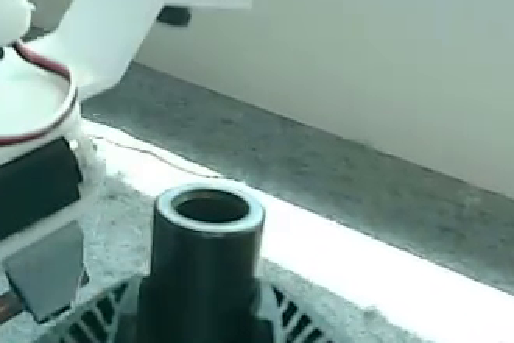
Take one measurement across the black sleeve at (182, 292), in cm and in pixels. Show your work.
Actual span ≈ 1.9 cm
Opposite edges: (142, 289), (256, 299)
Span in pixels = √((256 − 142)² + (299 − 289)²) = 114 px
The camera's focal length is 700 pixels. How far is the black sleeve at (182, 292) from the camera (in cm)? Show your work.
Depth = focal length × actual span ÷ span in pixels = 700 × 1.9 ÷ 114 = 11.7 cm
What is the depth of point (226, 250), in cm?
11.1
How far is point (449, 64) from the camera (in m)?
0.463
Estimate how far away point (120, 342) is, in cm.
11.4
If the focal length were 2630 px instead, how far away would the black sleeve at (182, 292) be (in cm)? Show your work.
Depth = focal length × actual span ÷ span in pixels = 2630 × 1.9 ÷ 114 = 43.8 cm
